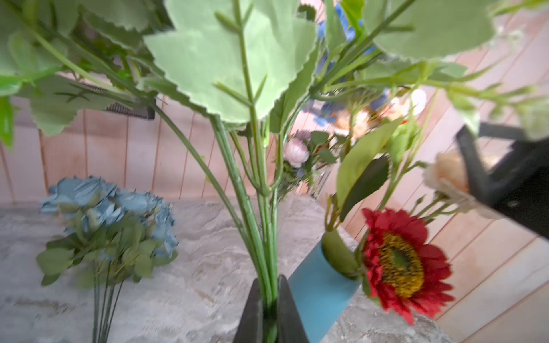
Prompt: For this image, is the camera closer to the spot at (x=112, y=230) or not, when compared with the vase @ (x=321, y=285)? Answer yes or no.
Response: No.

